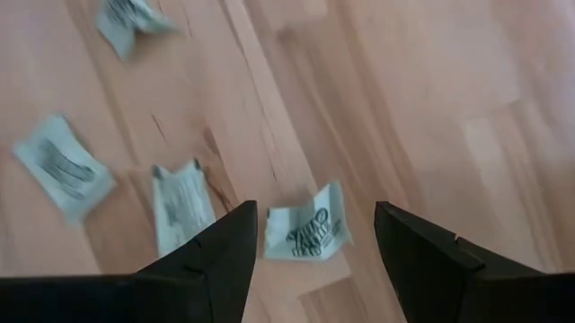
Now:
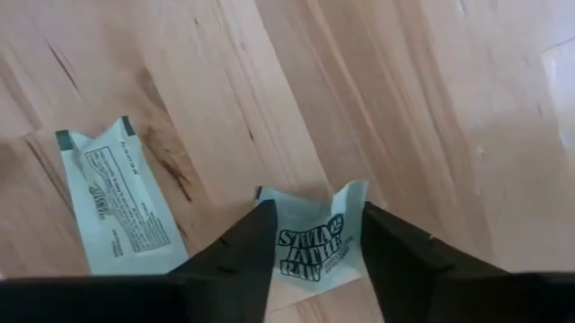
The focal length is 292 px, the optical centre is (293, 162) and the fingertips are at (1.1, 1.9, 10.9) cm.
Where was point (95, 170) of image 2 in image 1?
[173, 193]
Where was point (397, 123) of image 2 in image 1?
[369, 167]
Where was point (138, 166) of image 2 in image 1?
[200, 191]
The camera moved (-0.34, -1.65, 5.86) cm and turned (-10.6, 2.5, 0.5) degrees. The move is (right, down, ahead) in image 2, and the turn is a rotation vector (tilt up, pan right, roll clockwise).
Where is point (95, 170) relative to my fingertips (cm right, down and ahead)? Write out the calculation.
Match in image 1: (173, 193)
Lens distortion: small
Without the rotation = (173, 193) rotated by (10.6, -2.5, -0.5) degrees = (158, 140)
Parallax in x = 158 - 95 = 63 px
Pixels from centre = 158 - 293 = -135 px
Depth = (focal length * move right - pixels from centre * move ahead) / parallax = (292 * (-0.34) - (-135) * 5.86) / 63 = (-99.28 - (-791.1)) / 63 = 691.82 / 63 = 11.0 cm
Right of the camera = (x - centre x) * depth / focal length = (95 - 293) * 11.0 / 292 = -7.5 cm
Down from the camera = (y - centre y) * depth / focal length = (170 - 162) * 11.0 / 292 = 0.3 cm
Offset = (right, down, depth) - fingertips = (-7.5, 0.3, 11.0) - (1.1, 1.9, 10.9) = (-8.6, -1.6, 0.1) cm
Between the fingers? no
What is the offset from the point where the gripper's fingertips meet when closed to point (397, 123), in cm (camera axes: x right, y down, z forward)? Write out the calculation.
Match in image 1: (369, 167)
Lens distortion: small
Without the rotation = (369, 167) rotated by (10.6, -2.5, -0.5) degrees = (356, 112)
Parallax in x = 356 - 397 = -41 px
Pixels from centre = 356 - 293 = 63 px
Depth = (focal length * move right - pixels from centre * move ahead) / parallax = (292 * (-0.34) - 63 * 5.86) / (-41) = (-99.28 - 369.18) / (-41) = -468.46 / (-41) = 11.4 cm
Right of the camera = (x - centre x) * depth / focal length = (397 - 293) * 11.4 / 292 = 4.1 cm
Down from the camera = (y - centre y) * depth / focal length = (123 - 162) * 11.4 / 292 = -1.5 cm
Offset = (right, down, depth) - fingertips = (4.1, -1.5, 11.4) - (1.1, 1.9, 10.9) = (3.0, -3.4, 0.5) cm
Between the fingers? no
